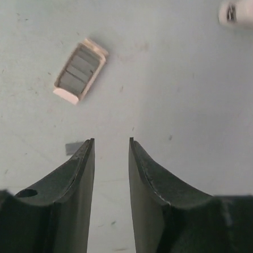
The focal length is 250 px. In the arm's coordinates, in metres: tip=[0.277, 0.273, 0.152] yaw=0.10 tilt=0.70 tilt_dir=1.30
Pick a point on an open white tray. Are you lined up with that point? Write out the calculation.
Open white tray: pixel (80, 72)
Going straight down, the gripper lands at: (77, 105)
Offset right in the picture: about 0.006 m
Offset up in the picture: about 0.035 m
Picture right, in the arm's axes = (cos(yaw), sin(yaw)) = (cos(0.10), sin(0.10)) = (0.995, 0.100)
Picture up, in the arm's axes = (-sin(yaw), cos(yaw)) = (-0.100, 0.995)
Move = offset right * picture right + offset up * picture up = 0.006 * (0.995, 0.100) + 0.035 * (-0.100, 0.995) = (0.002, 0.035) m
Goal = tip + move = (0.277, 0.273) + (0.002, 0.035) = (0.279, 0.308) m
Distance to move = sqrt(0.002^2 + 0.035^2) = 0.035 m
Lined up (within 0.02 m)? 0.035 >= 0.02, so no
